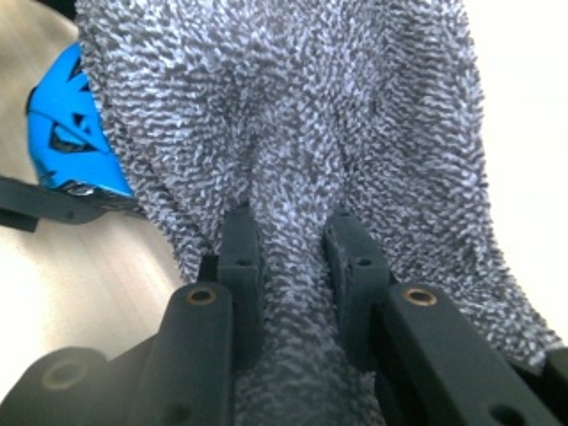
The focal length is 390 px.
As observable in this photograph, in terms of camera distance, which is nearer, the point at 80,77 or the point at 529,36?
the point at 80,77

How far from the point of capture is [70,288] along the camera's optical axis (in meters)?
0.14

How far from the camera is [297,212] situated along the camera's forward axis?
9.4 centimetres

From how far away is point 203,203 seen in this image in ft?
0.31

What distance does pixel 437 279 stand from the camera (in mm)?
111

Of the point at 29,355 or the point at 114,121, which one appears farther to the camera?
the point at 29,355

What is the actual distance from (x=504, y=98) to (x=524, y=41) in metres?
0.03

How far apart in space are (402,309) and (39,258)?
0.434 feet

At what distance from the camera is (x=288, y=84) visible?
9.9 centimetres

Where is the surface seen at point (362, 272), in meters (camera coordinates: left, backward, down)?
(-0.015, -0.074, 0.011)

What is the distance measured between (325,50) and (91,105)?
0.08 metres

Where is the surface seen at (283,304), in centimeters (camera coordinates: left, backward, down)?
(0.0, -8.3, 2.0)

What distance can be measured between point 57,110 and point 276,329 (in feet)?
0.35

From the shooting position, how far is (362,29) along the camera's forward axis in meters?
0.11

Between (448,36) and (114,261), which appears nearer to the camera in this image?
(448,36)

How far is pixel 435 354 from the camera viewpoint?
56 millimetres

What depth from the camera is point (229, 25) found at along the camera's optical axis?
9.3 centimetres

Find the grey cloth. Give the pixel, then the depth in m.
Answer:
[295, 116], 0.099 m
